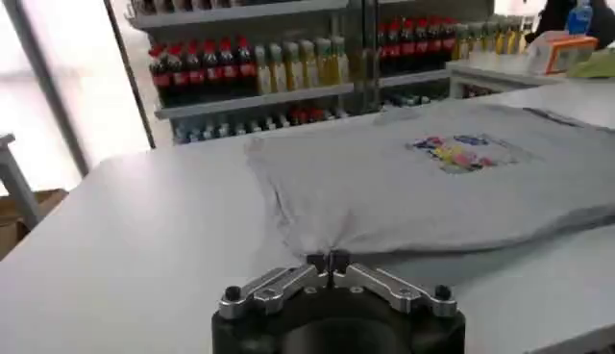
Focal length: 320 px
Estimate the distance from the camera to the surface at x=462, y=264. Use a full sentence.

The camera sees the surface at x=462, y=264 at a depth of 29.2 centimeters.

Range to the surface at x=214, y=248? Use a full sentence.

In this image, the depth of the surface at x=214, y=248 is roughly 34.3 centimeters.

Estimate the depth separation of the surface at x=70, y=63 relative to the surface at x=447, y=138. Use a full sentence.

From the viewpoint, the surface at x=70, y=63 is farther than the surface at x=447, y=138 by approximately 117.8 centimeters.

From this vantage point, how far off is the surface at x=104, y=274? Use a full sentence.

The z-distance from the camera to the surface at x=104, y=274 is 32.1 centimeters.

